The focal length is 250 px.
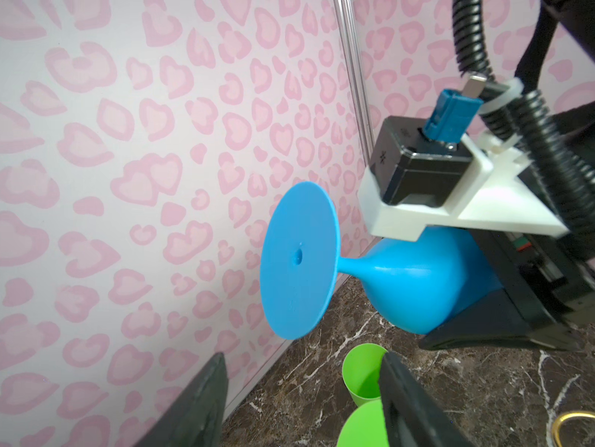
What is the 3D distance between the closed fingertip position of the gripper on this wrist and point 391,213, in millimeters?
69

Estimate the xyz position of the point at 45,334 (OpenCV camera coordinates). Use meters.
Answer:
(-0.381, 0.158, 0.386)

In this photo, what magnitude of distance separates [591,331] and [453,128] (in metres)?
0.668

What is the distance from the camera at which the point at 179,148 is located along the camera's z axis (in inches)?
18.68

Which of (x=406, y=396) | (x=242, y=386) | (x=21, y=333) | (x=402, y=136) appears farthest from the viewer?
(x=242, y=386)

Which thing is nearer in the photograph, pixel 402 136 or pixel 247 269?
pixel 402 136

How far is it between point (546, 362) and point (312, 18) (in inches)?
33.41

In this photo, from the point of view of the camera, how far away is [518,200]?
4.63 inches

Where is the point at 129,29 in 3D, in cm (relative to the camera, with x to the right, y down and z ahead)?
(-26.9, -29.1, 40.5)

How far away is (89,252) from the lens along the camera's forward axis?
0.408m

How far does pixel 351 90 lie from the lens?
740 mm

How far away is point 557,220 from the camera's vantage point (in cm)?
11.2

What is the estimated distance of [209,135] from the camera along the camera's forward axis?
1.664 ft

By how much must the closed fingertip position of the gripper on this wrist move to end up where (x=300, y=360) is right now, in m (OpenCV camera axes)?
(0.006, 0.270, 0.531)

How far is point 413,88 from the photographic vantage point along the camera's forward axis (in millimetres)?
651

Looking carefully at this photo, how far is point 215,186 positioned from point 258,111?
18.8 centimetres

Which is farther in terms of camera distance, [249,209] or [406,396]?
[249,209]

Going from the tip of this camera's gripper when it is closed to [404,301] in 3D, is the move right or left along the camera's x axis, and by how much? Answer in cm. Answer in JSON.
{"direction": "right", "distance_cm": 6.4}

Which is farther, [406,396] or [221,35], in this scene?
[221,35]

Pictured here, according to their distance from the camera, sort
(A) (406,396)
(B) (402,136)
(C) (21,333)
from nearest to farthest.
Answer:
(A) (406,396) < (B) (402,136) < (C) (21,333)

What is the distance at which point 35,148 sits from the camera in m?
0.357

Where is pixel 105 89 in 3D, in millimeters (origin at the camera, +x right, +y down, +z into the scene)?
(-301, -196, 396)

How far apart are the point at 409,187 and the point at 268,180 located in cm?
52.5

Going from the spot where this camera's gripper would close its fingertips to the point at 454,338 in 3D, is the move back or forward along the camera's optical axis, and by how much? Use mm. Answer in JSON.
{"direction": "forward", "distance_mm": 51}

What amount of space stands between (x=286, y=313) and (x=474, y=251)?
0.401ft

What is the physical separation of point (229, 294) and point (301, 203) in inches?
19.84

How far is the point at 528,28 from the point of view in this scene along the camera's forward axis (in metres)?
0.461
